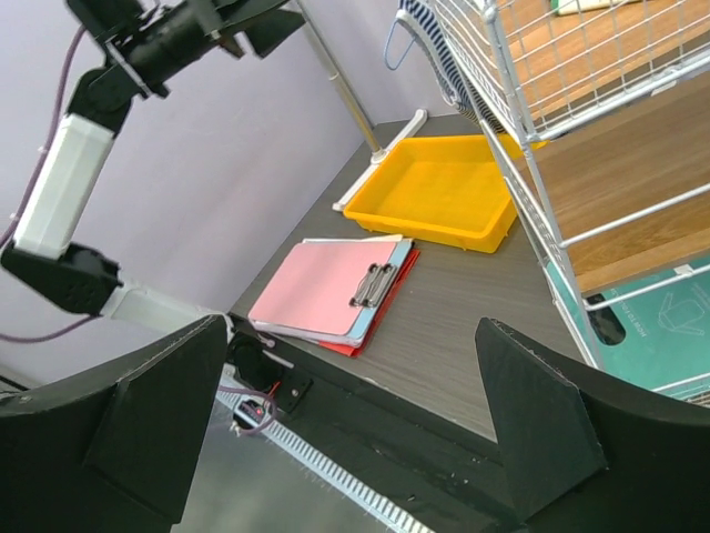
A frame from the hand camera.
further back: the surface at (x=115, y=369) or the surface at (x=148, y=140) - The surface at (x=148, y=140)
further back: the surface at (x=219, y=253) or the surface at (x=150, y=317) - The surface at (x=219, y=253)
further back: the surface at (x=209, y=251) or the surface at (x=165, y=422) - The surface at (x=209, y=251)
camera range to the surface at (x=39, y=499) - 6.5 centimeters
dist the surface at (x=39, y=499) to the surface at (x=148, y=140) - 97.3 centimeters
